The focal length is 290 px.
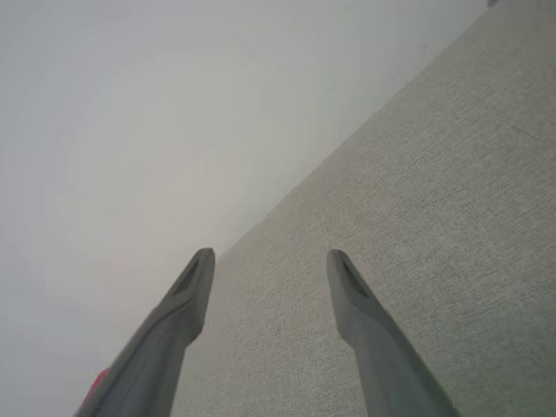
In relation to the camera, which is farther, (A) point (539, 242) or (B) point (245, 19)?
(B) point (245, 19)

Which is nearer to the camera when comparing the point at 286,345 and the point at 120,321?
the point at 286,345

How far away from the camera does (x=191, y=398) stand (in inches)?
11.99

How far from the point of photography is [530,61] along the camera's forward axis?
0.681 feet

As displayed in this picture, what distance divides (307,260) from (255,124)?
0.33 m

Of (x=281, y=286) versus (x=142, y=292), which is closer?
(x=281, y=286)

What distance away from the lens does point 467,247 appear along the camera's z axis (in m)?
0.17

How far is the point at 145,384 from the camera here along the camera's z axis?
6.2 cm

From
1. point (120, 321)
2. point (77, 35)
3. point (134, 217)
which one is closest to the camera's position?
point (77, 35)

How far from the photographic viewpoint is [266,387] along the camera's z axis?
0.23 m

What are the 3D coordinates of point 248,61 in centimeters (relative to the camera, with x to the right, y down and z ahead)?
(-4.8, -24.4, 47.0)

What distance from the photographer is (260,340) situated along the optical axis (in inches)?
10.42

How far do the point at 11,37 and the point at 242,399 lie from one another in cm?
62.0

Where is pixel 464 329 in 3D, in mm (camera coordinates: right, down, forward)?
(97, 63, 150)

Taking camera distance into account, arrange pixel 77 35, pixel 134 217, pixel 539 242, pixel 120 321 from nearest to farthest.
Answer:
pixel 539 242
pixel 77 35
pixel 134 217
pixel 120 321

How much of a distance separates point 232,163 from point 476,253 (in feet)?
1.53

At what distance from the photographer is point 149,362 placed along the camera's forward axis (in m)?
0.07

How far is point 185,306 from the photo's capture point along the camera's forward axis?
82 mm

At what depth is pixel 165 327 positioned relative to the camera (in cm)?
7.5

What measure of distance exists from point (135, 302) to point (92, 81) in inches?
22.97

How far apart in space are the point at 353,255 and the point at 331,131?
1.174 feet

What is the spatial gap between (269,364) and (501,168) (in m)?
0.22

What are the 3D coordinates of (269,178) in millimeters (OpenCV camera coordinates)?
(-17, -62, 591)
